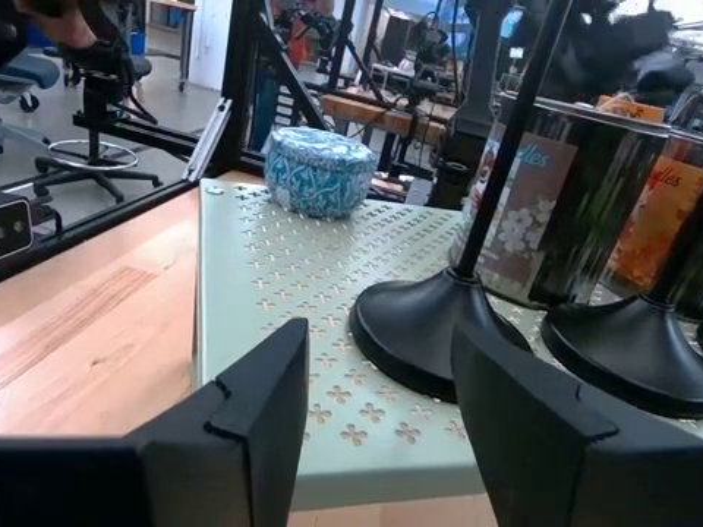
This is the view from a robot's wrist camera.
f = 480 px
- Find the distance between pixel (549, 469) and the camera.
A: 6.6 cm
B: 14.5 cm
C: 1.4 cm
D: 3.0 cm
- A: 6.6 cm
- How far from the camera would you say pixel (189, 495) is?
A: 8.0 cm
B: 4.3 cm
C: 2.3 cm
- B: 4.3 cm
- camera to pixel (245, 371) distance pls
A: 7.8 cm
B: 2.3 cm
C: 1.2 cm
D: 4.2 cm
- A: 7.8 cm
